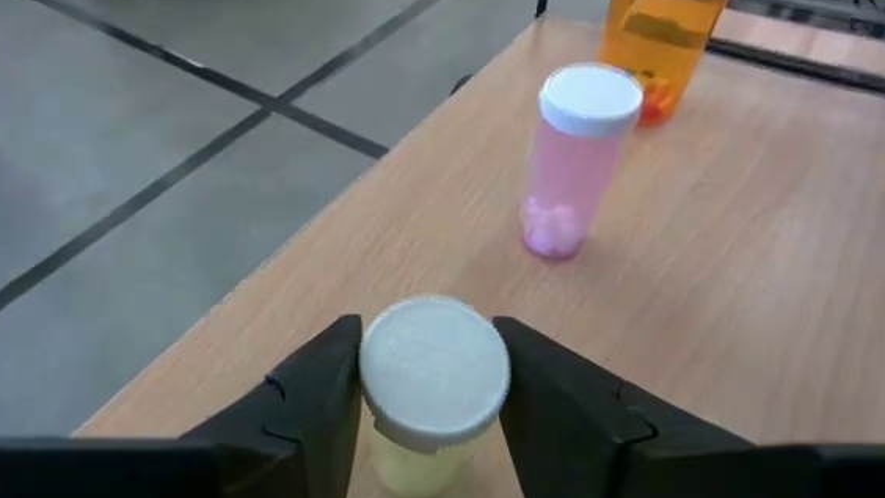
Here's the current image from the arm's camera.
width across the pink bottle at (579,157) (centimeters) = 2.6
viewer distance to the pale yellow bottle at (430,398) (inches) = 3.4
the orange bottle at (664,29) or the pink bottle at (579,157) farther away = orange bottle
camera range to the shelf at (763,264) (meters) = 0.170
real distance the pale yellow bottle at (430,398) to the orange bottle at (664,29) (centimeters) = 18.0
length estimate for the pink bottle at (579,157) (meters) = 0.063
